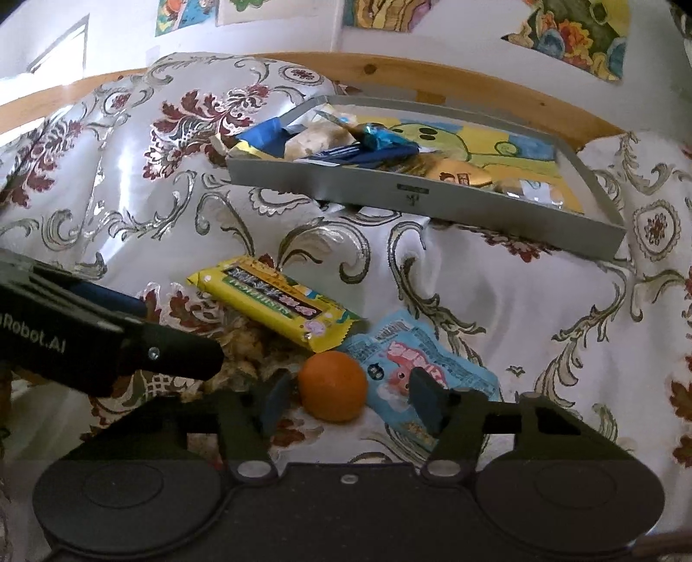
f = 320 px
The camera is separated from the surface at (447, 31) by 39.5 centimetres.
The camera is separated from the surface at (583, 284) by 18.8 centimetres.
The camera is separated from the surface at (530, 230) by 20.9 centimetres.
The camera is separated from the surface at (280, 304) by 18.7 centimetres.
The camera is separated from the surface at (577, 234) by 19.6 centimetres.
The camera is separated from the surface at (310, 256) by 21.4 centimetres.
